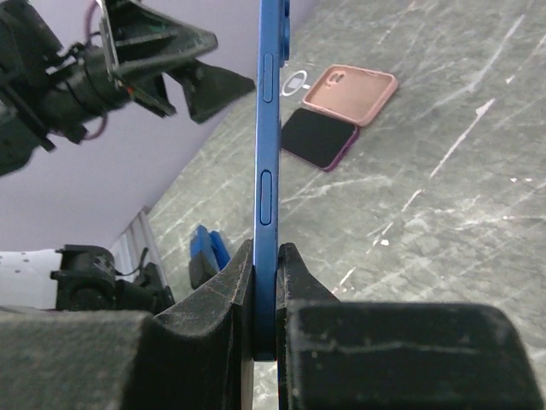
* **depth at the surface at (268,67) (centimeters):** 12.6
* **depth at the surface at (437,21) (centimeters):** 46.7
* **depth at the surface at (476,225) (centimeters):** 30.2
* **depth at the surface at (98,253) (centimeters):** 51.2
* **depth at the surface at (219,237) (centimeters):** 54.6
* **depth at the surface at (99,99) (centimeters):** 35.5
